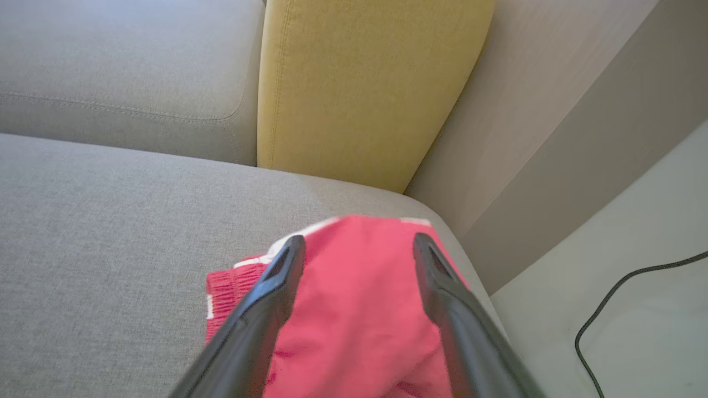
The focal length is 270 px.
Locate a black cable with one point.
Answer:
[609,296]

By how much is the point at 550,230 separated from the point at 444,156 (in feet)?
0.735

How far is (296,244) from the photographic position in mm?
101

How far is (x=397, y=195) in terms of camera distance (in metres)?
0.460

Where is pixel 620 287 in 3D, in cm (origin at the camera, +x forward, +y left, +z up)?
(40.2, -41.0, -10.2)

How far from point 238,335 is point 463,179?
446 mm

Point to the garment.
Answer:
[359, 321]

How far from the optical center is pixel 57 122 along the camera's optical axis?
383 mm

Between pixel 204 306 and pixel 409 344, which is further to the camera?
pixel 204 306

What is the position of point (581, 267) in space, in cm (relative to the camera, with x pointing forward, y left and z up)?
(46.2, -39.4, -8.1)

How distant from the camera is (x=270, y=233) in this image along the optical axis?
28.6 cm

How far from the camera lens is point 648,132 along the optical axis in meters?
0.328

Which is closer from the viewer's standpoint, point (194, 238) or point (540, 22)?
point (194, 238)

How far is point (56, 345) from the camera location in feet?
0.532

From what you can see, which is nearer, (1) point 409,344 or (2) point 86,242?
(1) point 409,344

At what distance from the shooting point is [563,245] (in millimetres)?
493

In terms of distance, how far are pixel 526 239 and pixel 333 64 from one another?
1.407ft

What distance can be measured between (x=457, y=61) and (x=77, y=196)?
1.583 ft

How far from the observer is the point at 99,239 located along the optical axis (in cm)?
21.9
